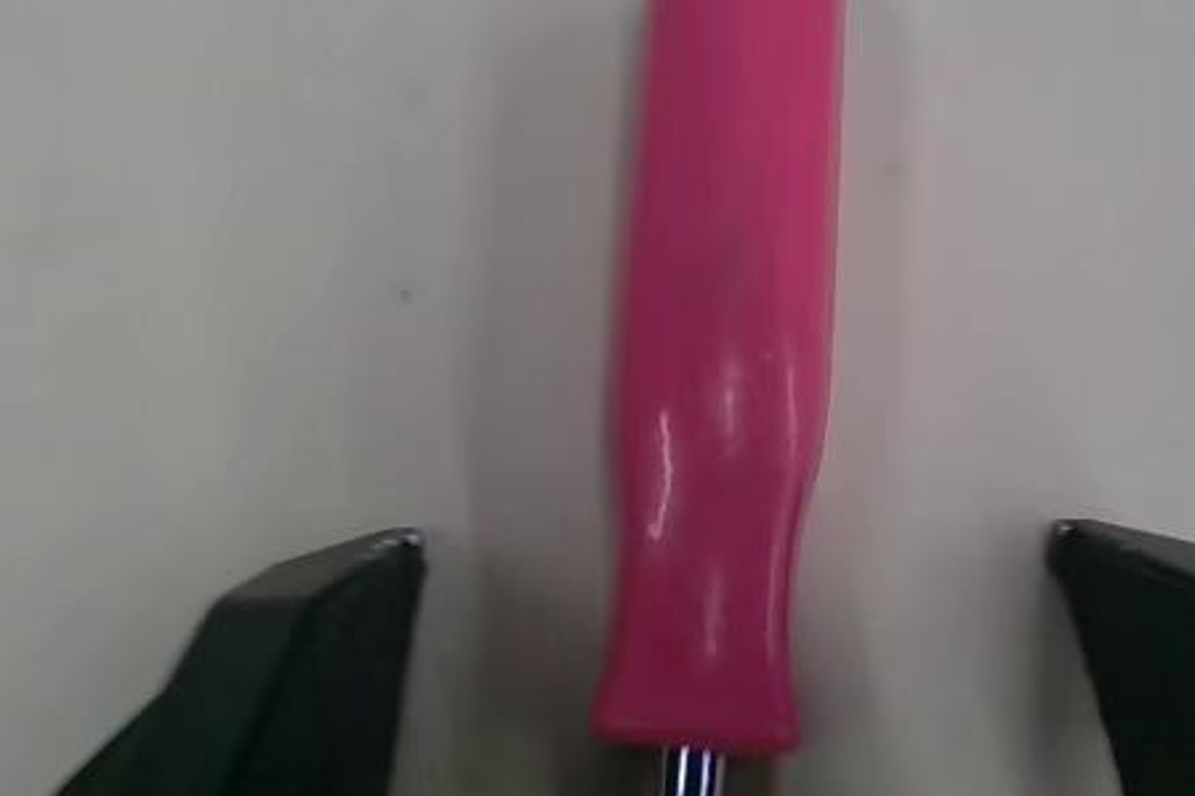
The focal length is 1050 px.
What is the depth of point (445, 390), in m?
0.103
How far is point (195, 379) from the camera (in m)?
0.104
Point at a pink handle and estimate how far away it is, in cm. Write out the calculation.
Pixel: (733, 219)
Edge pixels: (624, 304), (829, 318)
Span in the image = sqrt((829 - 624)^2 + (318 - 304)^2) = 205 px
True span ≈ 1.8 cm
Depth = focal length * true span / span in the image = 1050 * 1.8 / 205 = 9.2 cm
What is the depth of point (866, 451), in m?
0.102
